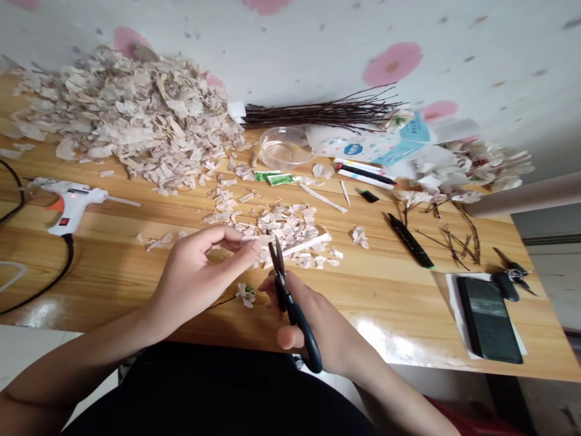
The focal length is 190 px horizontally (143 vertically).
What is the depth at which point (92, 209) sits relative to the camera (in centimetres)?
24.0

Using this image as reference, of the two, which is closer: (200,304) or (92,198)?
(200,304)

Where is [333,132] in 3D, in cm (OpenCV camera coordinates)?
(7.6, -22.0, 40.2)

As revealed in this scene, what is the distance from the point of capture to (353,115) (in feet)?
1.296

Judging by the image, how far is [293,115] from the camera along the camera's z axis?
1.290 ft

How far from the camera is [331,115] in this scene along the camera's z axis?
1.282 feet

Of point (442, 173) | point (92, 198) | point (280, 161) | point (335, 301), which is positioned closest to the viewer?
point (92, 198)

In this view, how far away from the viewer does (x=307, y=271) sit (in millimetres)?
346

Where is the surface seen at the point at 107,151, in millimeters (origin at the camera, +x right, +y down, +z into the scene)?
(-314, -155, 258)

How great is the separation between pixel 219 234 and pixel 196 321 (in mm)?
205

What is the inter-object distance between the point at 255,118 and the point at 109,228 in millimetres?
411

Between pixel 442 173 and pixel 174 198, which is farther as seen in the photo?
pixel 442 173

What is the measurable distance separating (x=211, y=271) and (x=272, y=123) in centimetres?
41.9

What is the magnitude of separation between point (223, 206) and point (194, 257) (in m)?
0.207

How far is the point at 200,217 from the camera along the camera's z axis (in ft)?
1.002

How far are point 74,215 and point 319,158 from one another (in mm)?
483

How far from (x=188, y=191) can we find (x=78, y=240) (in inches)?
7.88

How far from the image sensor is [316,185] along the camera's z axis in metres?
0.426

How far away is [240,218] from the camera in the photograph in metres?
0.333

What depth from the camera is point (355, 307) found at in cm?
35.8

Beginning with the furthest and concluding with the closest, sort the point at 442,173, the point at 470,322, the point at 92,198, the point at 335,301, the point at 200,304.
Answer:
the point at 442,173 → the point at 470,322 → the point at 335,301 → the point at 92,198 → the point at 200,304

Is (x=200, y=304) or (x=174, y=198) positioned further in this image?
(x=174, y=198)

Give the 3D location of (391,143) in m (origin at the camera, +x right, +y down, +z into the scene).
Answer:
(0.181, -0.189, 0.427)
